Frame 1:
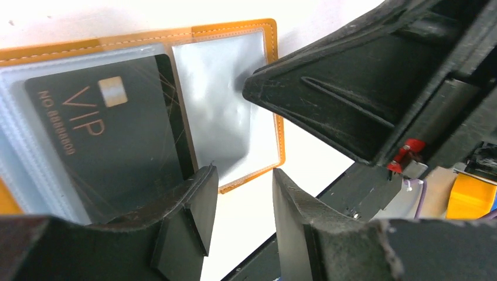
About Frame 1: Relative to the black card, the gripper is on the right.
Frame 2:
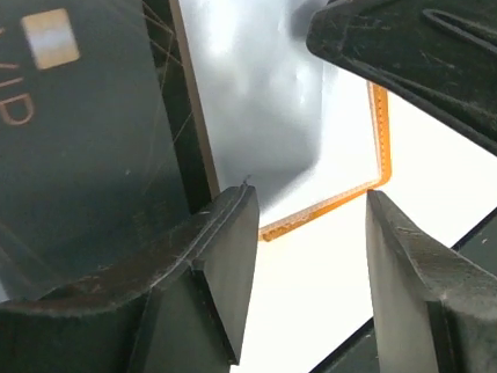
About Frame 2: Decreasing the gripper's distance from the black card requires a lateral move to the left.
